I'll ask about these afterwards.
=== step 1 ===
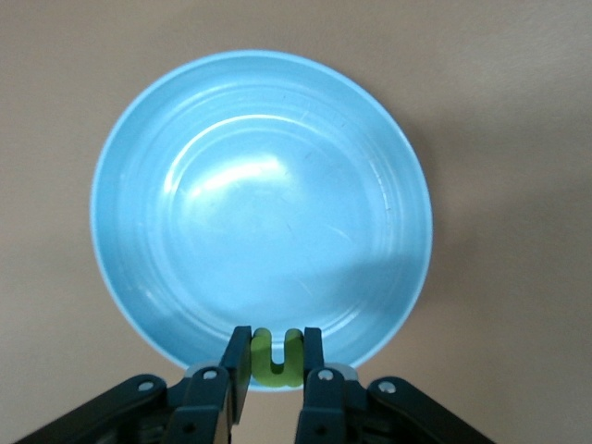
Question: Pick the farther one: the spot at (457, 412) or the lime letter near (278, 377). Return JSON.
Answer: {"answer": "spot at (457, 412)"}

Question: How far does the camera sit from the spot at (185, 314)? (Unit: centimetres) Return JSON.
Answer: {"answer_cm": 24.0}

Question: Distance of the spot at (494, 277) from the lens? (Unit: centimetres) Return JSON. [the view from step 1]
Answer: {"answer_cm": 21.9}

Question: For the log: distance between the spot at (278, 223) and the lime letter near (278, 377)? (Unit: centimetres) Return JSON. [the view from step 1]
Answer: {"answer_cm": 10.1}

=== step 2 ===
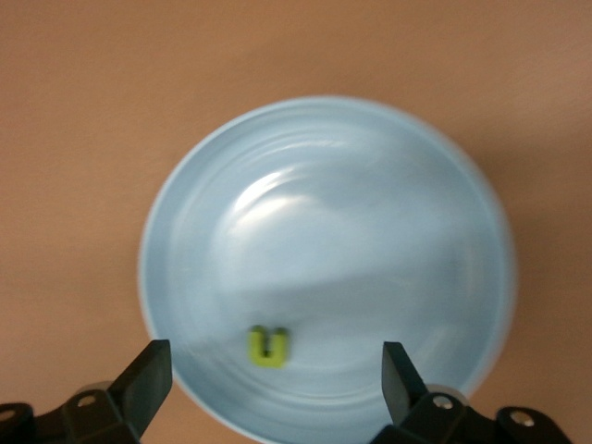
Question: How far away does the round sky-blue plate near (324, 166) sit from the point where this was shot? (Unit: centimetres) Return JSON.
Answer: {"answer_cm": 20.3}

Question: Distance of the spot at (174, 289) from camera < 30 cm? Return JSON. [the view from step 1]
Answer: {"answer": true}

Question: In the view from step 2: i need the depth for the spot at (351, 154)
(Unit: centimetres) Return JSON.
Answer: {"answer_cm": 20.0}

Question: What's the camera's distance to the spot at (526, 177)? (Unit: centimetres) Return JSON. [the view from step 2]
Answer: {"answer_cm": 19.9}

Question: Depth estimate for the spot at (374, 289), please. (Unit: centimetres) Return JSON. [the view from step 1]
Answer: {"answer_cm": 21.7}

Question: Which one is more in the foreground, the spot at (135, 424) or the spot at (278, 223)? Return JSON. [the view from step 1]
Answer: {"answer": "spot at (135, 424)"}

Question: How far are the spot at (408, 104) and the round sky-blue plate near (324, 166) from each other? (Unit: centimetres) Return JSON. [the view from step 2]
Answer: {"answer_cm": 5.8}

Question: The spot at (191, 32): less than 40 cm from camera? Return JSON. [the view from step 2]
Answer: {"answer": true}

